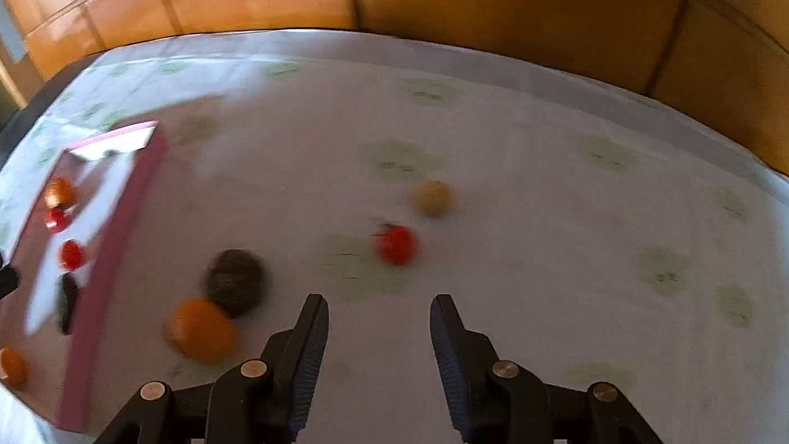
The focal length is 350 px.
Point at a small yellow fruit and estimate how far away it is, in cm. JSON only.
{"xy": [432, 197], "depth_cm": 22.9}
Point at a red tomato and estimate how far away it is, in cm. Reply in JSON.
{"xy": [397, 245], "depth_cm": 21.1}
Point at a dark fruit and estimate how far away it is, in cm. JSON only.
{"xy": [235, 281], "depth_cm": 19.7}
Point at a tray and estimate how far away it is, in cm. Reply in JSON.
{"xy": [112, 269], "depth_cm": 21.9}
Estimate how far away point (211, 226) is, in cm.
24.6
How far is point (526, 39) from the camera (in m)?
0.332
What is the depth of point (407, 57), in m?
0.350
